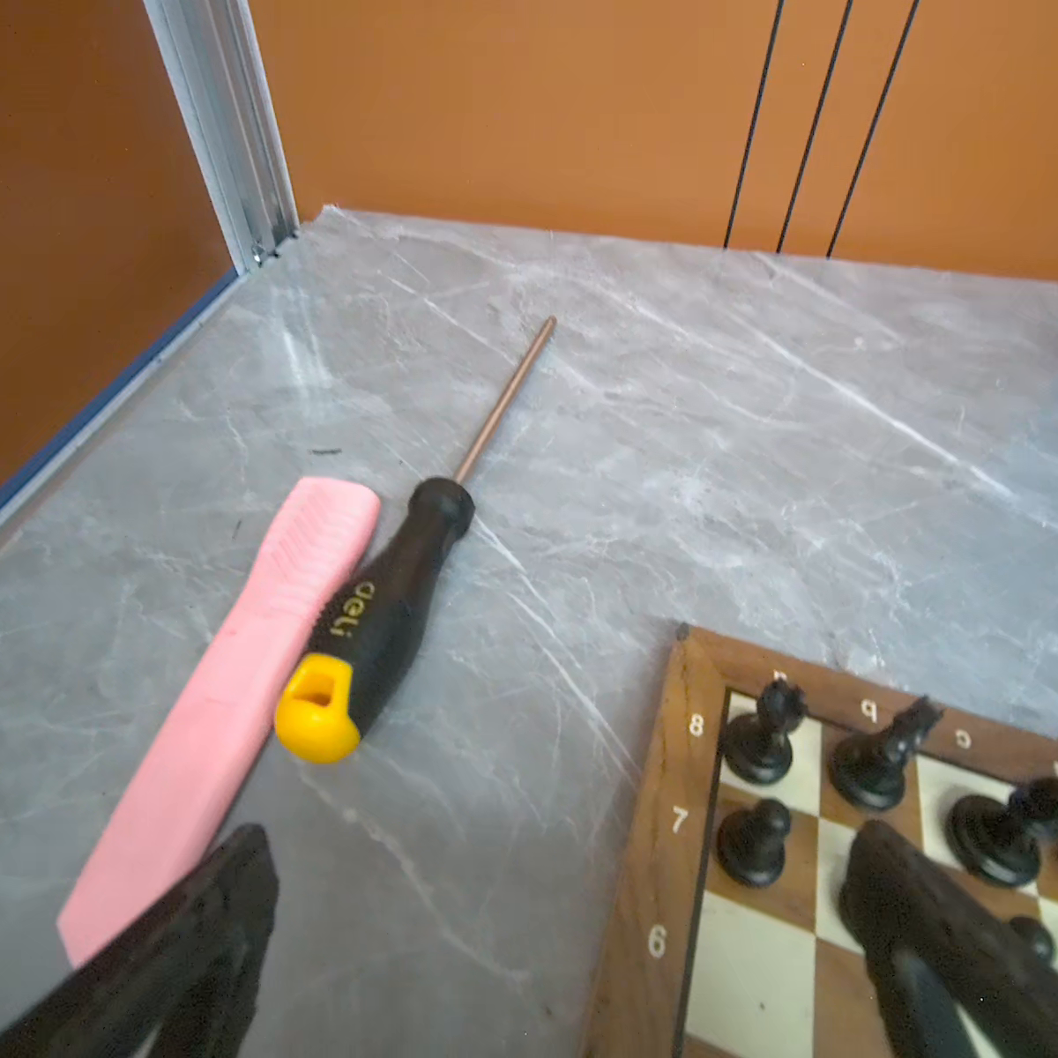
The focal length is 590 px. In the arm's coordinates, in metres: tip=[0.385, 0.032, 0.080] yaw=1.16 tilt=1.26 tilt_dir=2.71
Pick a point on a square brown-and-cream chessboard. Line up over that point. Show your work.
Square brown-and-cream chessboard: pixel (729, 967)
Going straight down, the gripper lands at: (543, 964)
Gap right in the image ~ 0.040 m
Gap up in the image ~ -0.003 m
Image right, in the arm's axes = (cos(yaw), sin(yaw)) = (cos(1.16), sin(1.16)) = (0.399, 0.917)
Image up, in the arm's axes = (-sin(yaw), cos(yaw)) = (-0.917, 0.399)
Move = gap right * image right + gap up * image up = 0.040 * (0.399, 0.917) + (-0.003) * (-0.917, 0.399) = (0.019, 0.035) m
Target = tip + move = (0.385, 0.032) + (0.019, 0.035) = (0.404, 0.067) m
Length of the move = sqrt(0.019**2 + 0.035**2) = 0.040 m
Lined up already (within 0.02 m)? 0.040 >= 0.02, so no
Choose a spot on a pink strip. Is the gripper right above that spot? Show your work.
Pink strip: pixel (212, 736)
Going straight down, the gripper lands at: (543, 964)
Gap right in the image ~ -0.092 m
Gap up in the image ~ 0.047 m
Image right, in the arm's axes = (cos(yaw), sin(yaw)) = (cos(1.16), sin(1.16)) = (0.399, 0.917)
Image up, in the arm's axes = (-sin(yaw), cos(yaw)) = (-0.917, 0.399)
Move = gap right * image right + gap up * image up = -0.092 * (0.399, 0.917) + 0.047 * (-0.917, 0.399) = (-0.080, -0.066) m
Target = tip + move = (0.385, 0.032) + (-0.080, -0.066) = (0.305, -0.034) m
Length of the move = sqrt((-0.080)**2 + (-0.066)**2) = 0.104 m
Lined up (within 0.02 m)? 0.104 >= 0.02, so no
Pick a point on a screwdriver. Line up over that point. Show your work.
Screwdriver: pixel (365, 641)
Going straight down, the gripper lands at: (543, 964)
Gap right in the image ~ -0.051 m
Gap up in the image ~ 0.065 m
Image right, in the arm's axes = (cos(yaw), sin(yaw)) = (cos(1.16), sin(1.16)) = (0.399, 0.917)
Image up, in the arm's axes = (-sin(yaw), cos(yaw)) = (-0.917, 0.399)
Move = gap right * image right + gap up * image up = -0.051 * (0.399, 0.917) + 0.065 * (-0.917, 0.399) = (-0.080, -0.021) m
Target = tip + move = (0.385, 0.032) + (-0.080, -0.021) = (0.305, 0.011) m
Length of the move = sqrt((-0.080)**2 + (-0.021)**2) = 0.083 m
Lined up already (within 0.02 m)? 0.083 >= 0.02, so no
